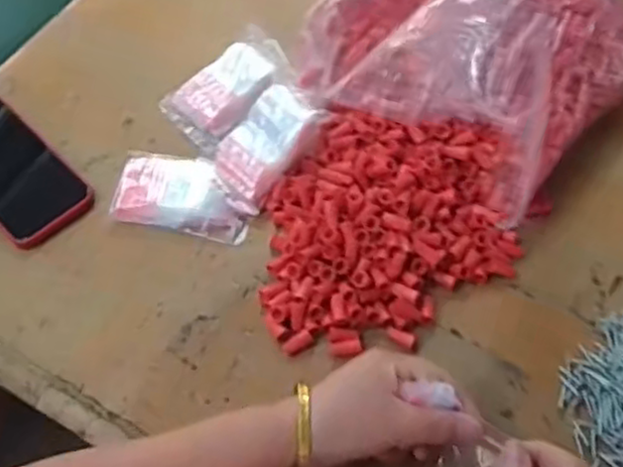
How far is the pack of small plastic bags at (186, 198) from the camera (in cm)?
61.5
